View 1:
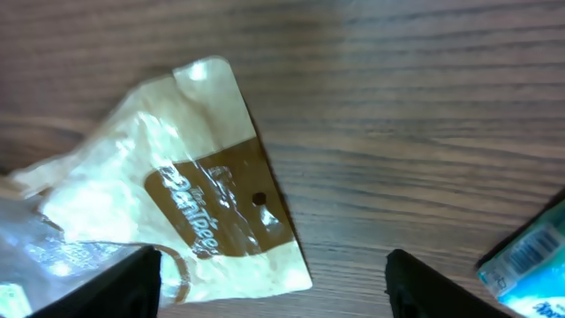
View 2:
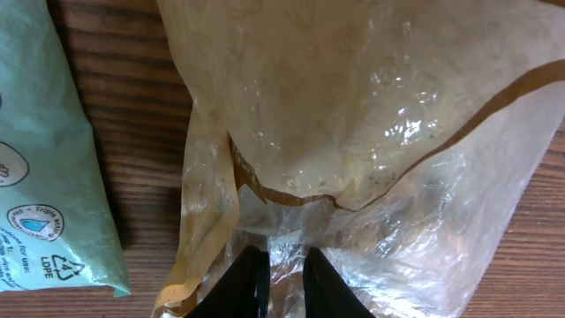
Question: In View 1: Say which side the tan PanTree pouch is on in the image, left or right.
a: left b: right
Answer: a

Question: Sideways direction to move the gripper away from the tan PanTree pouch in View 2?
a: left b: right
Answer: a

